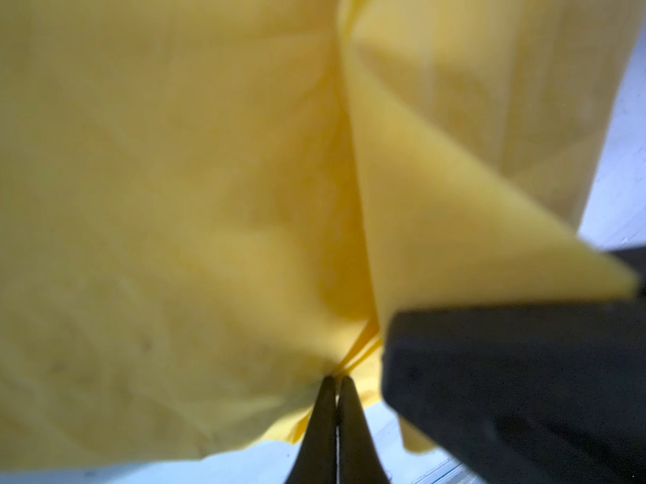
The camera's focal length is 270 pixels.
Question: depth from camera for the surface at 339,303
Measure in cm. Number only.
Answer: 7.8

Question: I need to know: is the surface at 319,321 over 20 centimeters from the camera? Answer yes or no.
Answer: no

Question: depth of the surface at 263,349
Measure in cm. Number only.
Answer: 7.3

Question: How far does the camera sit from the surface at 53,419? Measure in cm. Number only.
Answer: 5.9

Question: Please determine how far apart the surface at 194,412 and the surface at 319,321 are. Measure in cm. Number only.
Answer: 3.8

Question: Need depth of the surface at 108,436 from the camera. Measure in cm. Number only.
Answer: 6.4

